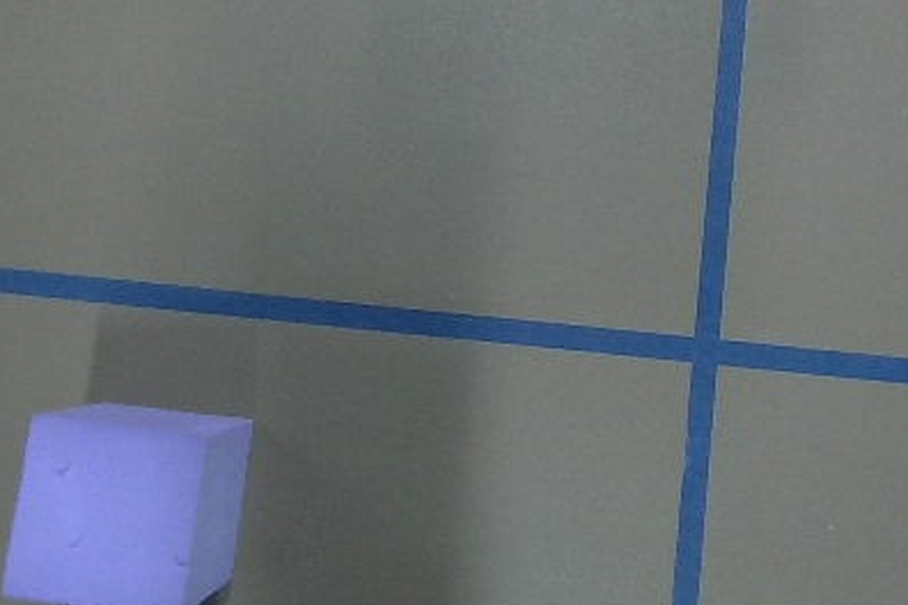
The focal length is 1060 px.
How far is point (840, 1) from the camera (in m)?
0.442
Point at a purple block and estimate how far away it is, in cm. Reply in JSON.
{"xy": [127, 519], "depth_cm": 35.7}
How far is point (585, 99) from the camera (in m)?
0.437
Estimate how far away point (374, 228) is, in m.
0.430
